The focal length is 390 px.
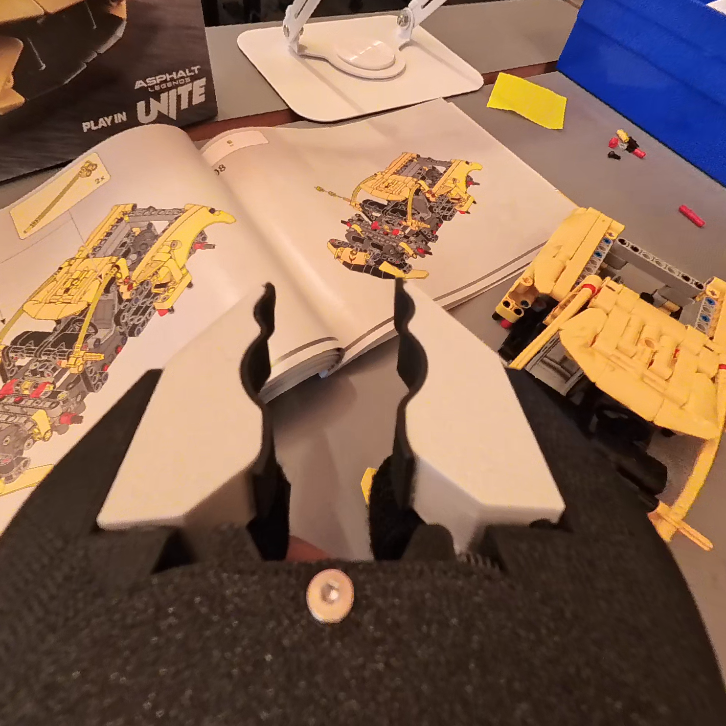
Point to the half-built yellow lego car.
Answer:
(633, 340)

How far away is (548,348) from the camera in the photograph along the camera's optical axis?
0.219m

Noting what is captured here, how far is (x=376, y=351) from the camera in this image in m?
0.233

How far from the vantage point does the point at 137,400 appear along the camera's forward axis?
0.270ft

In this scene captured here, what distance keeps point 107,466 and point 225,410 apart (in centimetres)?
2.2

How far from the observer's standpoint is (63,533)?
61 mm

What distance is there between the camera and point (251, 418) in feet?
0.262

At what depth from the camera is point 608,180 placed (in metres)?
0.355

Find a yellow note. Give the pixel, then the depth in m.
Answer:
(529, 100), 0.396 m

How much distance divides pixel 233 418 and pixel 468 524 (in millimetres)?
47

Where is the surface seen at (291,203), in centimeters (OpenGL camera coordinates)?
(-4.7, 10.4, -24.4)

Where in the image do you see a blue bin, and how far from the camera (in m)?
(684,65), 0.354 m

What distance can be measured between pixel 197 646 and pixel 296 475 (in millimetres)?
149

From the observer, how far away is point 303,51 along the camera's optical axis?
1.168 feet

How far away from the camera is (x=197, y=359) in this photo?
9.3 cm

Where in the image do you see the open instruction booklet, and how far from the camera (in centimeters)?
(155, 259), 19.2 centimeters

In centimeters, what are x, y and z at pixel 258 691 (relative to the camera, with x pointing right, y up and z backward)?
(-1.1, -3.5, -4.6)
